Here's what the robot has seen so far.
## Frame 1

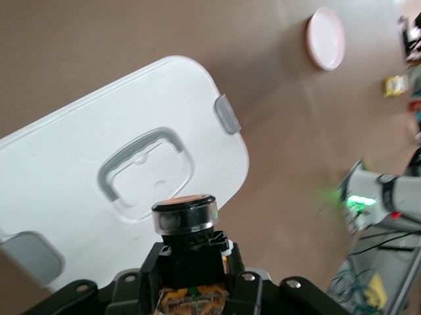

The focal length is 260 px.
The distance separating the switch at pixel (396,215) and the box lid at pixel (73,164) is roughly 94 cm.
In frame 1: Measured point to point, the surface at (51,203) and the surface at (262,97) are 53 cm apart.
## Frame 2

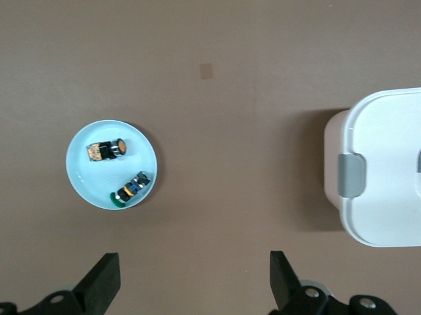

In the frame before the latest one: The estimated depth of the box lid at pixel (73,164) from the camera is 29 cm.
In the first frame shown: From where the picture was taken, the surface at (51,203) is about 28 cm away.
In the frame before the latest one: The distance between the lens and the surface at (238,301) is 9 cm.
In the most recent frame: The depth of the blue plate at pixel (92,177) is 54 cm.
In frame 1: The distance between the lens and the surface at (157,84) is 36 cm.
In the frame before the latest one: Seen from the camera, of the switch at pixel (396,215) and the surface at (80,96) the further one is the switch at pixel (396,215).
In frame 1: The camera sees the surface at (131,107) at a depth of 33 cm.
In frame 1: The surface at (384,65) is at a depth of 105 cm.
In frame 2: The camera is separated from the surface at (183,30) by 49 cm.
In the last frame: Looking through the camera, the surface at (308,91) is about 50 cm away.
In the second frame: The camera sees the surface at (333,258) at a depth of 55 cm.
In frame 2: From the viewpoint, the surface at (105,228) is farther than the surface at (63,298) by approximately 45 cm.
